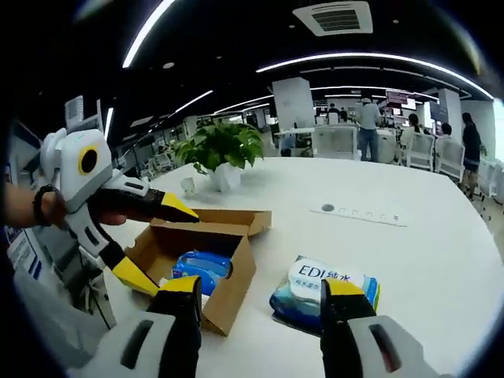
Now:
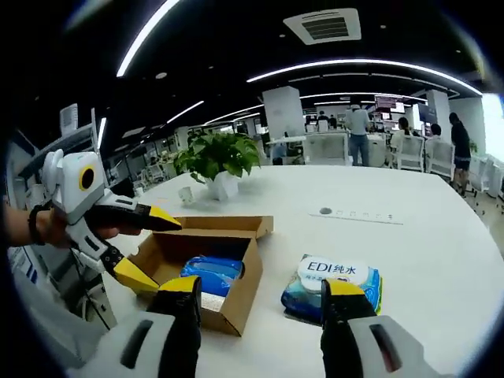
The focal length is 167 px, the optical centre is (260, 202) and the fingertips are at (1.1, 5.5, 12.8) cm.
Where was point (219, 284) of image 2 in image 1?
[208, 282]
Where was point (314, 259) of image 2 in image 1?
[307, 262]
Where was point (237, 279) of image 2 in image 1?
[223, 279]
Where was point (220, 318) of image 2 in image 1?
[203, 319]
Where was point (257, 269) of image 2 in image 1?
[249, 268]
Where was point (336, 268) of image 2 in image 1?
[329, 274]
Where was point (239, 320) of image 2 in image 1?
[224, 320]
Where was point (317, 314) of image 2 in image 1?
[306, 320]
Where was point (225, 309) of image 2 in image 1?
[208, 309]
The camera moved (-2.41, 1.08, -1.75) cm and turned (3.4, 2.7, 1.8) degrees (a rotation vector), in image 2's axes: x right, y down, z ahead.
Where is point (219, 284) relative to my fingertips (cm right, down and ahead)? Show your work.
Same point in image 1: (208, 282)
Lens distortion: too large to triangulate
Depth ≈ 24.4 cm
Right of the camera ≈ -6.7 cm
Down from the camera ≈ 13.3 cm
Offset = (right, down, depth) − fingertips = (-6.7, 13.3, 24.4) − (1.1, 5.5, 12.8) = (-7.8, 7.8, 11.6) cm
Would the fingertips close on that exact spot? no
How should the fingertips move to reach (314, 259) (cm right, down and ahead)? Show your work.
Same point in image 1: (307, 262)
Lens distortion: too large to triangulate
Depth ≈ 25.1 cm
Right of the camera ≈ 8.8 cm
Down from the camera ≈ 9.2 cm
Offset = (right, down, depth) − fingertips = (8.8, 9.2, 25.1) − (1.1, 5.5, 12.8) = (7.7, 3.7, 12.3) cm
Would the fingertips close on that exact spot? no
